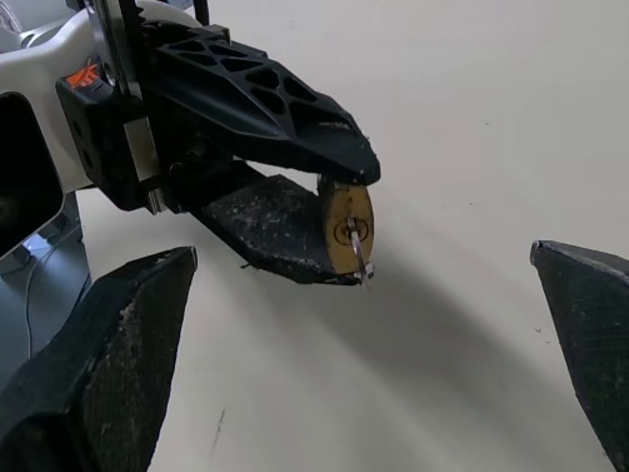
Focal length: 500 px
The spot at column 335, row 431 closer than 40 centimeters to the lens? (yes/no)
yes
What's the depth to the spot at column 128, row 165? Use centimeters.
about 14.6 centimeters
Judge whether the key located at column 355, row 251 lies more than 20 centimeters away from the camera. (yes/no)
no
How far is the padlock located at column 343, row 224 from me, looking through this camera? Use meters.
about 0.116 meters
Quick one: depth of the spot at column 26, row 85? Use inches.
about 5.6 inches
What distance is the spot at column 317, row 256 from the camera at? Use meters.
about 0.124 meters
